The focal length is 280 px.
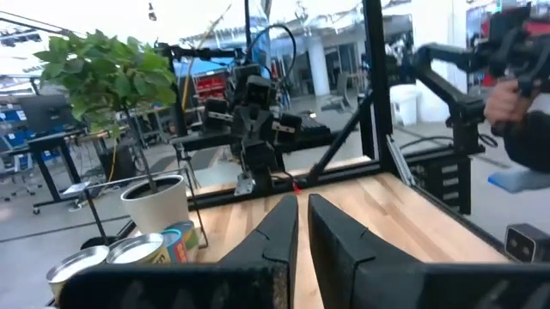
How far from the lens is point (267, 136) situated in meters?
0.547

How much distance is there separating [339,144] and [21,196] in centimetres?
609.3

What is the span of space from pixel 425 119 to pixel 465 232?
445.0 cm

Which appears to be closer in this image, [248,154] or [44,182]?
[248,154]

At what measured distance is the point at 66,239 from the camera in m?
2.962

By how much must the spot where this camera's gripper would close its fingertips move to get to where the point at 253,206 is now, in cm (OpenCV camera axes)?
(-7.4, 11.5, 64.8)

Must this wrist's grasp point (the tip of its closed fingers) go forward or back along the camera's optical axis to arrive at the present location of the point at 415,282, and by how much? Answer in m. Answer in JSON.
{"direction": "back", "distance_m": 0.072}

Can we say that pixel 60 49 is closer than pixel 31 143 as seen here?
Yes

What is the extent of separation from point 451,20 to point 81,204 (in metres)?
5.817

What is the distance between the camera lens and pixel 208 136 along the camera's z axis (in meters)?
1.203

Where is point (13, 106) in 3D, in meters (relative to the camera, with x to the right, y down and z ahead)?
(-4.513, -0.877, 4.705)

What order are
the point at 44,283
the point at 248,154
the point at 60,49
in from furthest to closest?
1. the point at 44,283
2. the point at 248,154
3. the point at 60,49

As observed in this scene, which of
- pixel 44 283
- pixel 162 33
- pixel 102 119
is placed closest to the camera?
pixel 102 119

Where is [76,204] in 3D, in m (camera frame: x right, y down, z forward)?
(-2.888, 0.684, 3.966)

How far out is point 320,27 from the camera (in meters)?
5.173

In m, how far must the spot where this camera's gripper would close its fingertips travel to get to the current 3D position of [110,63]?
0.503

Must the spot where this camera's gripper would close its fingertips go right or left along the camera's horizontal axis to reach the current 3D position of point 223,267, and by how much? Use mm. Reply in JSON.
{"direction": "left", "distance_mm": 17}

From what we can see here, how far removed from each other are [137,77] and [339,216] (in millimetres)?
517

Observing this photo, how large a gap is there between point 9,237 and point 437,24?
616.6cm

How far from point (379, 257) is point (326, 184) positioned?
0.759 meters

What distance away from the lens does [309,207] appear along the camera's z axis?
9.8 centimetres

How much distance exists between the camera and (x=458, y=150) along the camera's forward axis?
2.643 feet

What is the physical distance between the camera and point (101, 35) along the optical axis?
1.618 feet

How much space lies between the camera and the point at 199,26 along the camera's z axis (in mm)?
3957

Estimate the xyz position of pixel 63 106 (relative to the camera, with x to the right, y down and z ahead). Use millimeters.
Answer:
(-3182, -750, 4086)

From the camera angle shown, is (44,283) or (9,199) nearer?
(44,283)

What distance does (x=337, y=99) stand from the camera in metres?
5.601
